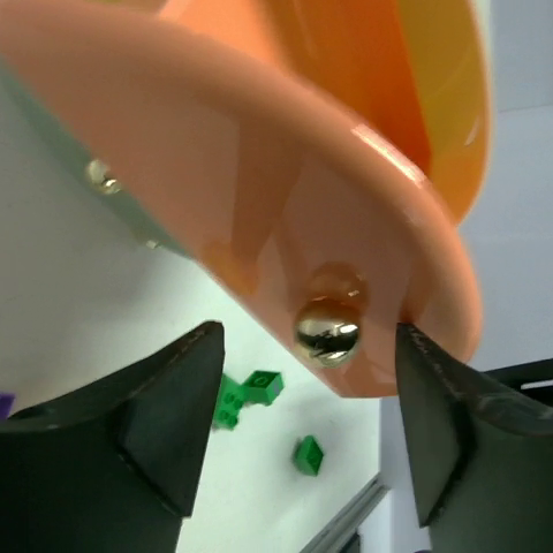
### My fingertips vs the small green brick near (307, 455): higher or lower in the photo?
higher

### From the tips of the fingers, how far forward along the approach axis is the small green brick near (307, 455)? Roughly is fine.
10 centimeters

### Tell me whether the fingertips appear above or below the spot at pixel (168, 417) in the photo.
above

